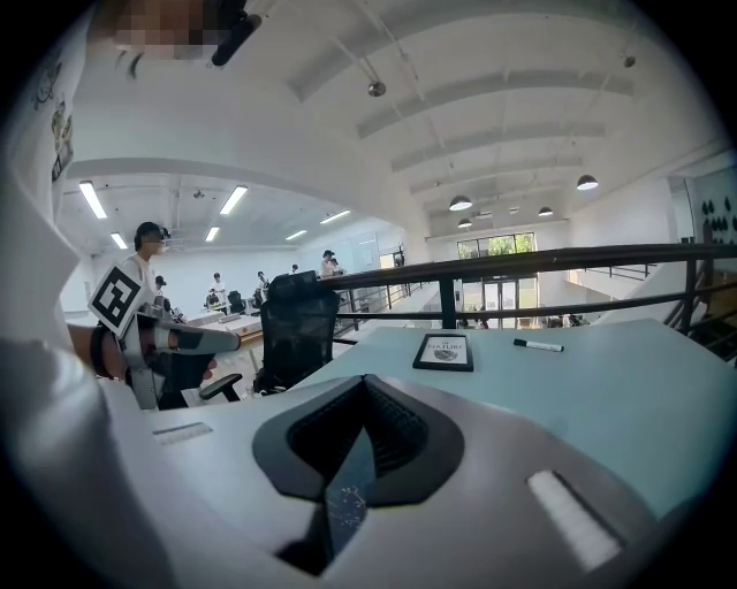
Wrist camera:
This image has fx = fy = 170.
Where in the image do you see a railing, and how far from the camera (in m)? (518, 264), 0.51 meters
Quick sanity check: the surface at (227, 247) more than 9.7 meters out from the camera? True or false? False
